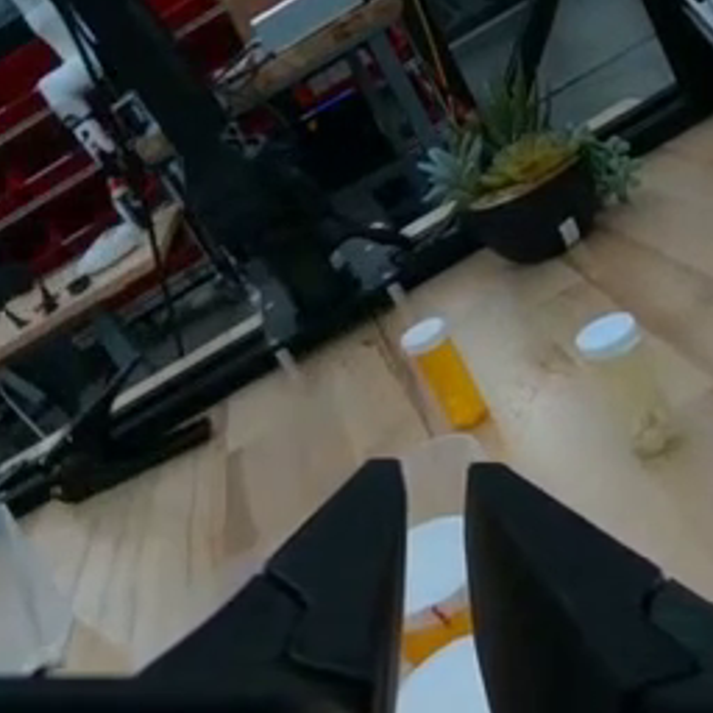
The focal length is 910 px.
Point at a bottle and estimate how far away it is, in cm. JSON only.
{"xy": [614, 343], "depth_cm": 38.4}
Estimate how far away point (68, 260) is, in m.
3.640
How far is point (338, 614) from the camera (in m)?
0.068
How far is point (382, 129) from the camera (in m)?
3.347
